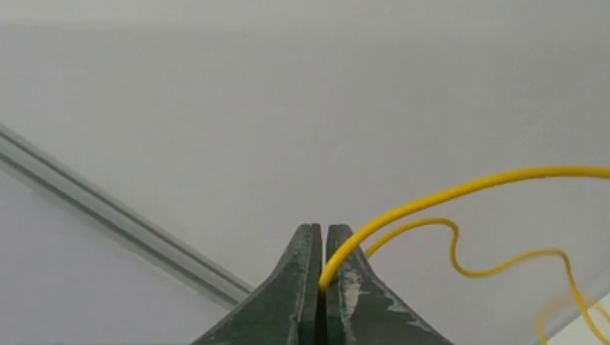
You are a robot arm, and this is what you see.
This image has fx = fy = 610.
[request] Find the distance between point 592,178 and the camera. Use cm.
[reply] 73.0 cm.
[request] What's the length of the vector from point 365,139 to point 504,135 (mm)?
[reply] 162 mm.
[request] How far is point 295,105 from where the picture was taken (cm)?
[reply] 68.1 cm.
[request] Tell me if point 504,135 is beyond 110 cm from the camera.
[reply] Nope.
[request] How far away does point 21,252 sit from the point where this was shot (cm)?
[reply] 73.3 cm.
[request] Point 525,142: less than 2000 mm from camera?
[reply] Yep.
